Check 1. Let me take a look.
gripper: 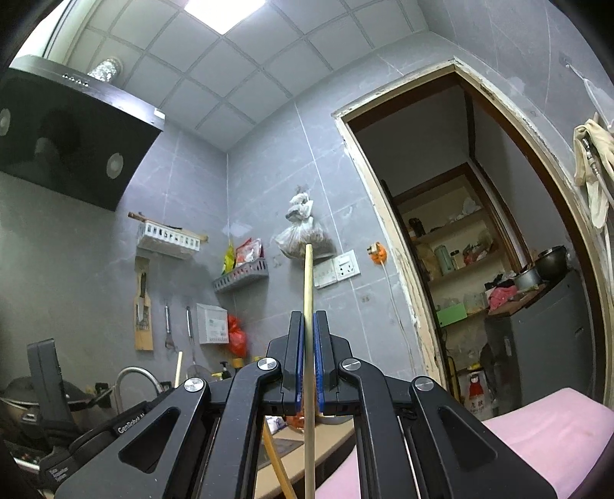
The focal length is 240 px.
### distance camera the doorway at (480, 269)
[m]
1.55 m

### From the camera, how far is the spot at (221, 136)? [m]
1.34 m

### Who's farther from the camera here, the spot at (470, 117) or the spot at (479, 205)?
the spot at (479, 205)

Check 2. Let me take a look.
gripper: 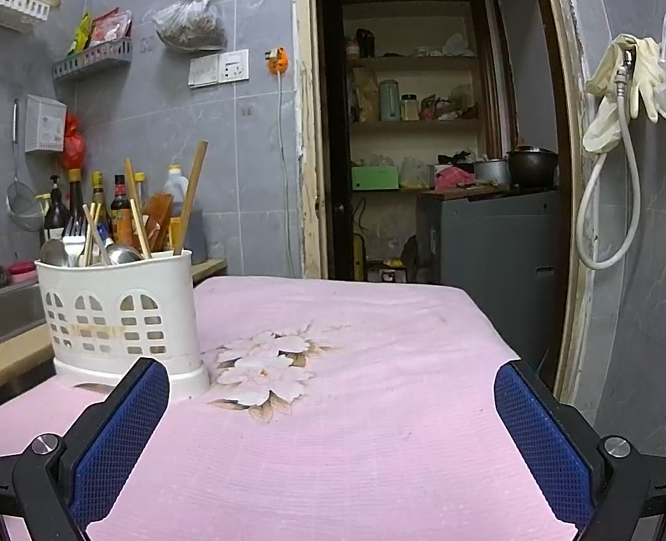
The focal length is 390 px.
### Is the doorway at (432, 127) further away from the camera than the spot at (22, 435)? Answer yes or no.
yes

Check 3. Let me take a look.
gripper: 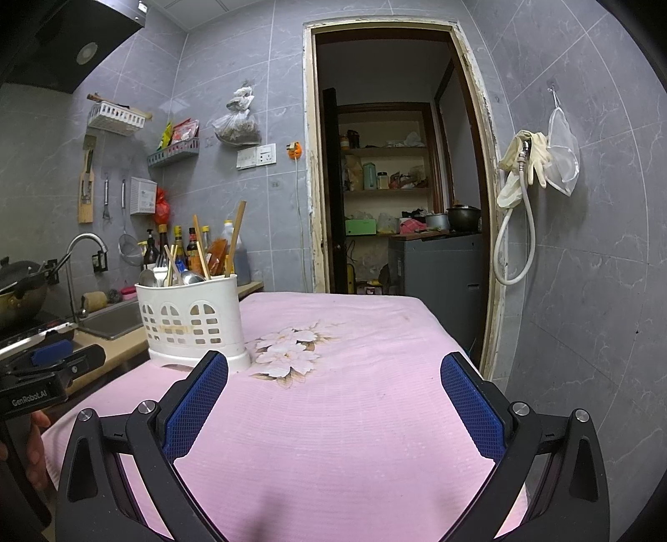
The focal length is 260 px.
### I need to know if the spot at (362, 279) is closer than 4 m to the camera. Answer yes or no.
yes

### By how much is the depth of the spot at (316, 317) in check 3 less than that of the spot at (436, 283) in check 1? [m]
1.21 m

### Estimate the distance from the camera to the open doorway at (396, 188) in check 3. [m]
2.04 m

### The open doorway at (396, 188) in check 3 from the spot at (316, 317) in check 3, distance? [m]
1.84 m

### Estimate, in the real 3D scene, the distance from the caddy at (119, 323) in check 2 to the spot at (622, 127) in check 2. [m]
0.95 m

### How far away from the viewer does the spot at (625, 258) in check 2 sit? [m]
0.81 m

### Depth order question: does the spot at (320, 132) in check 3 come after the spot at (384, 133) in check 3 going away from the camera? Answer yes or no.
no

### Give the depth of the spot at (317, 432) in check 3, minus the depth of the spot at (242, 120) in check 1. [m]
-1.06 m

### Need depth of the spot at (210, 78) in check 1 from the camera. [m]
0.94 m

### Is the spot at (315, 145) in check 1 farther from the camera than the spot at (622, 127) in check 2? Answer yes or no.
yes

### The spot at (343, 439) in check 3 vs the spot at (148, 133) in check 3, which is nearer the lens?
the spot at (343, 439) in check 3

